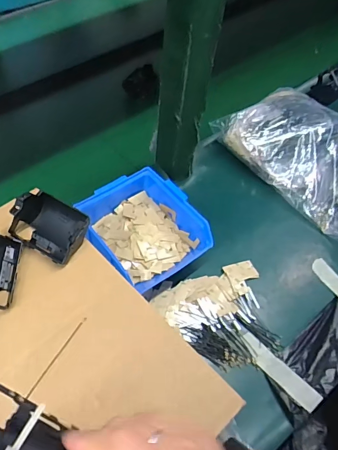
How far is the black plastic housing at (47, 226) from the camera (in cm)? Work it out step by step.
Opposite edges: (14, 204), (81, 245)
True span ≈ 7.9 cm
Span in pixels = √((81 − 14)² + (245 − 204)²) = 79 px
Focal length ≈ 380 px
Depth = focal length × true span / span in pixels = 380 × 7.9 / 79 = 38.0 cm
